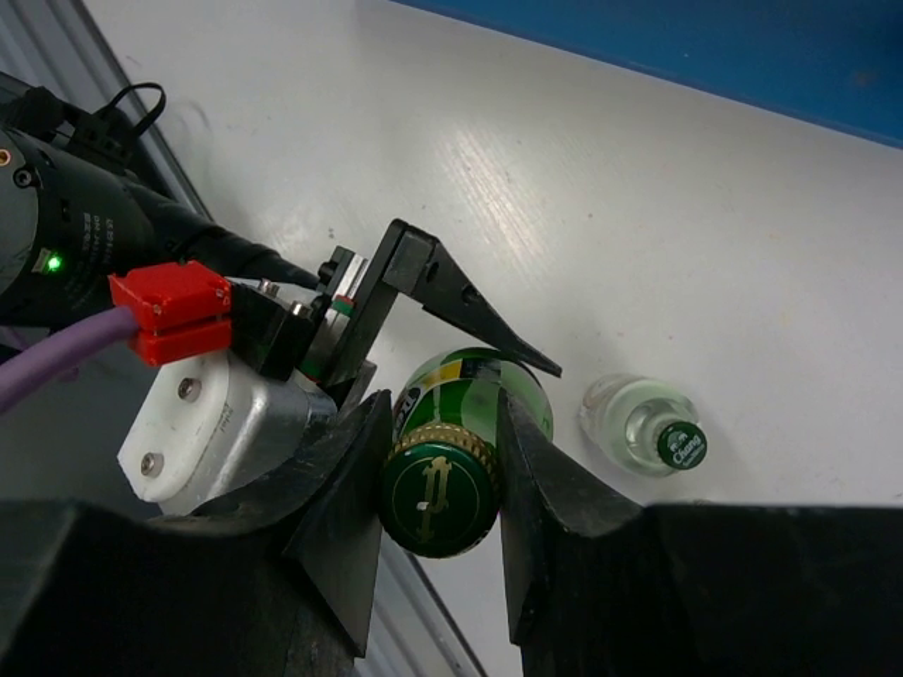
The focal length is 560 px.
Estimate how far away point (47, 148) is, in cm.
16.0
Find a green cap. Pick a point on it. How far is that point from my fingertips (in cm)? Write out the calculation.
Where the fingertips would meet: pixel (442, 405), depth ~ 14.9 cm
Green cap: pixel (682, 443), depth ~ 30.1 cm
Ahead = object depth - fingertip depth = 30.1 - 14.9 = 15.2 cm
Right of the fingertips ~ 12.5 cm
Down from the fingertips ~ 4.0 cm
Straight-line distance = sqrt(ahead**2 + right**2 + down**2) = sqrt(15.2**2 + 12.5**2 + 4.0**2) = 20.1 cm
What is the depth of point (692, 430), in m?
0.30
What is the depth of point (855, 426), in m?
0.46
